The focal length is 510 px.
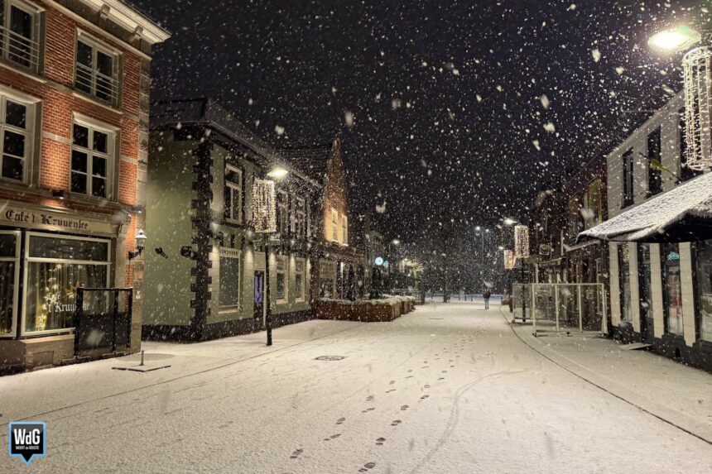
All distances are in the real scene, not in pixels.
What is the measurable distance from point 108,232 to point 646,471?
43.7ft

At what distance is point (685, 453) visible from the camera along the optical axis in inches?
225

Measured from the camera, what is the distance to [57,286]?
13.0m

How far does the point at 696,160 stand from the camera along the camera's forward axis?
29.5ft

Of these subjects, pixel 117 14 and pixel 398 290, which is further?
pixel 398 290

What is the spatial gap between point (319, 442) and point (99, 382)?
6.24 meters

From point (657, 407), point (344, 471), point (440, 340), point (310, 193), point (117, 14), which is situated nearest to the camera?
point (344, 471)

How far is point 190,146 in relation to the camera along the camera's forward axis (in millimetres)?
18859

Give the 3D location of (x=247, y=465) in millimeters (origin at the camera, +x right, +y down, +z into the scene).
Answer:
(-1113, 2337, 5246)

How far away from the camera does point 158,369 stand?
11812mm

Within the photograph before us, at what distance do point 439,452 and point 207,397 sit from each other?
4541 mm

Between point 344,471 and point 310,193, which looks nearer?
point 344,471

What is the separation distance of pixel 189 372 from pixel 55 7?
9506 millimetres

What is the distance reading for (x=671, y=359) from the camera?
1354 centimetres

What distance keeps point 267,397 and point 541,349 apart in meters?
10.0

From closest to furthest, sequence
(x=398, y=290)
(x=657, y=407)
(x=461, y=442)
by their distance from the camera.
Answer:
(x=461, y=442) < (x=657, y=407) < (x=398, y=290)

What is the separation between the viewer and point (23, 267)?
38.7 feet

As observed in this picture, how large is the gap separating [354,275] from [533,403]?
31.3m

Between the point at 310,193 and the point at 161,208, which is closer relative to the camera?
the point at 161,208

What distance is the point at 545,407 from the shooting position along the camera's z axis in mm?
7902

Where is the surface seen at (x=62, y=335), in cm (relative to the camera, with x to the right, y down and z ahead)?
(-731, 245, 1278)

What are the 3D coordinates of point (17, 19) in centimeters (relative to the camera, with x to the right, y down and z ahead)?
(-794, -511, 1205)

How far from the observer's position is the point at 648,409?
784cm
